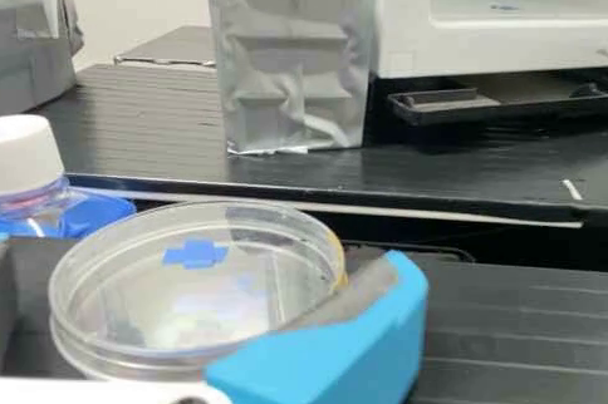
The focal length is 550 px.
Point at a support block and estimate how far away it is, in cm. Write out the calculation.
Location: (288, 48)
Opposite edges: (215, 50), (374, 38)
Size in the image = √((374 - 215)² + (50 - 38)²) = 159 px
Real size ≈ 9.4 cm
Depth = focal length × real size / size in the image = 550 × 9.4 / 159 = 32.5 cm
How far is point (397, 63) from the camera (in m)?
0.361
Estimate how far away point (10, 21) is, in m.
0.379
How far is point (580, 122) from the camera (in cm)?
42.4
